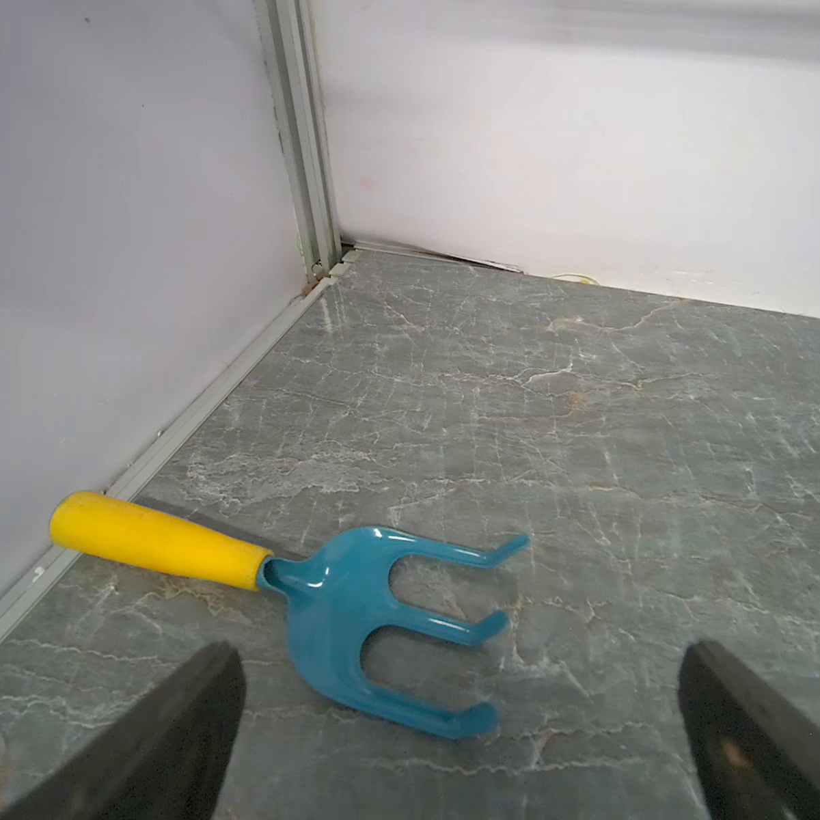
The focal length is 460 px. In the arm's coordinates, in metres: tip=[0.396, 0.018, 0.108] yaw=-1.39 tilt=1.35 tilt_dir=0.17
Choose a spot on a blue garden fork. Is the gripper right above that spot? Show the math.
Blue garden fork: pixel (359, 624)
Where the gripper would land: (447, 797)
Offset right in the picture ≈ -0.037 m
Offset up in the picture ≈ 0.053 m
Picture right, in the arm's axes = (cos(yaw), sin(yaw)) = (cos(-1.39), sin(-1.39)) = (0.180, -0.984)
Picture up, in the arm's axes = (-sin(yaw), cos(yaw)) = (0.984, 0.180)
Move = offset right × picture right + offset up × picture up = -0.037 × (0.180, -0.984) + 0.053 × (0.984, 0.180) = (0.045, 0.046) m
New position = tip + move = (0.396, 0.018) + (0.045, 0.046) = (0.441, 0.064) m
Distance to move = √(0.045² + 0.046²) = 0.064 m
Lined up (within 0.02 m)? 0.064 ≥ 0.02, so no
